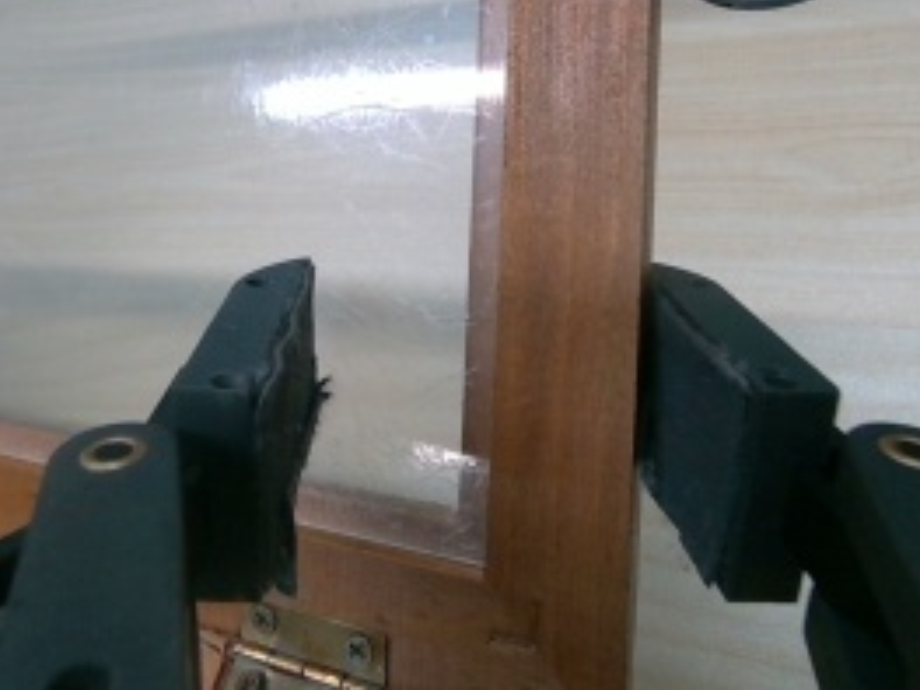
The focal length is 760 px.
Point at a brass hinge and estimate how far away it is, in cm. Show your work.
Position in the image: (295, 653)
Edge pixels: (229, 646), (386, 646)
Apparent size = 386 − 229 = 157 px
Physical size ≈ 1.9 cm
Depth = focal length × physical size ÷ apparent size = 760 × 1.9 ÷ 157 = 9.2 cm
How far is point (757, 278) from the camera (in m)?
0.178
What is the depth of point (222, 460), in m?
0.073
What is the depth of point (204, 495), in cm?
7.4
